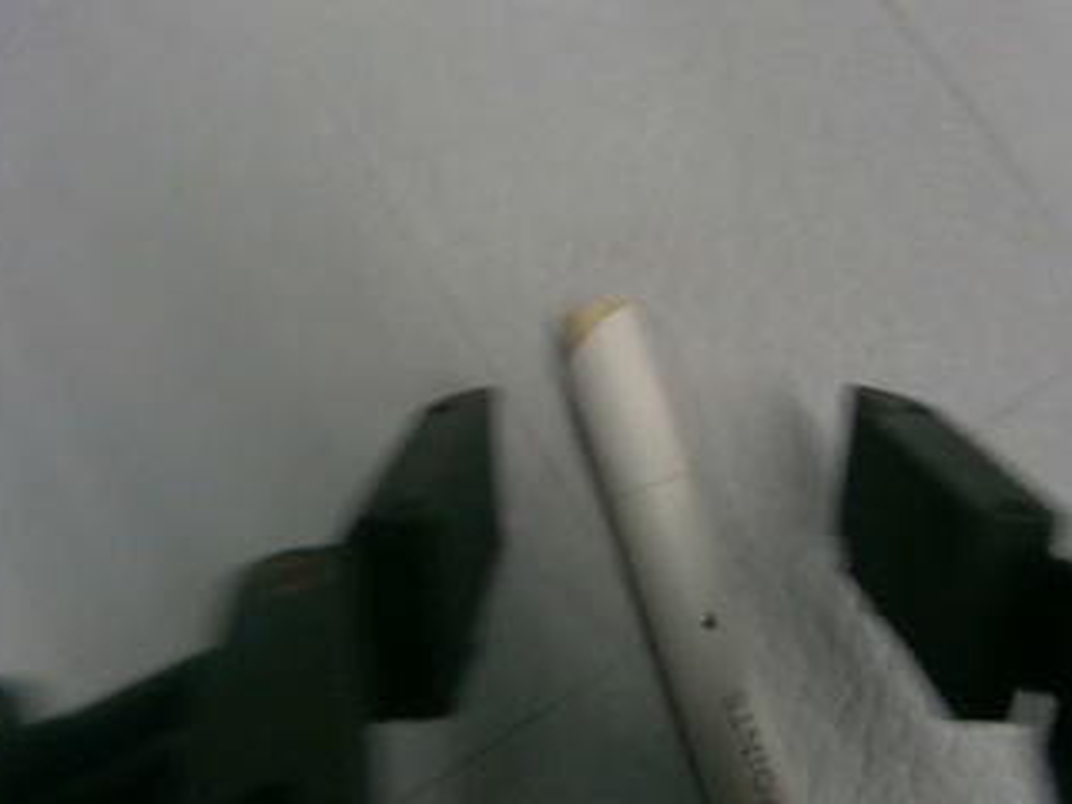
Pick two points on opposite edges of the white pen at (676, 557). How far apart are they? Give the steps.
True size ≈ 1.3 cm
Endpoints: (627, 574), (710, 547)
Size in the image = √((710 − 627)² + (574 − 547)²) = 87 px
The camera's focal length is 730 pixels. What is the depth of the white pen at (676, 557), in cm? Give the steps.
Distance from the camera = focal length × true size / size in the image = 730 × 1.3 / 87 = 10.9 cm
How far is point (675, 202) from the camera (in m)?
0.122
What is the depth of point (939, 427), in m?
0.082
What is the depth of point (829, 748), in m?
0.111
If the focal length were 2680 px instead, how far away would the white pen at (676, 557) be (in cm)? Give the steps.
Distance from the camera = focal length × true size / size in the image = 2680 × 1.3 / 87 = 40.0 cm
